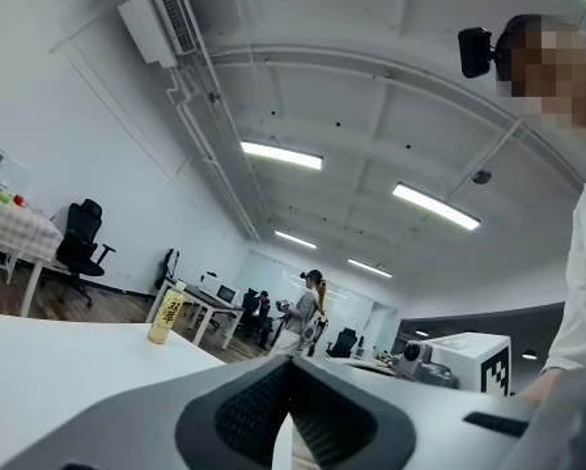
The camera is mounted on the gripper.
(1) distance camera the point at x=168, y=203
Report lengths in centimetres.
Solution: approximately 321.3 centimetres
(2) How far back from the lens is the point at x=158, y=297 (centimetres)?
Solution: approximately 200.1 centimetres
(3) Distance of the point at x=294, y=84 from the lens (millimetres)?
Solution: approximately 2456 millimetres
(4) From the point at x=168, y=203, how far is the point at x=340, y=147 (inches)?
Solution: approximately 122.8 inches
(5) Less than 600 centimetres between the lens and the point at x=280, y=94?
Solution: yep
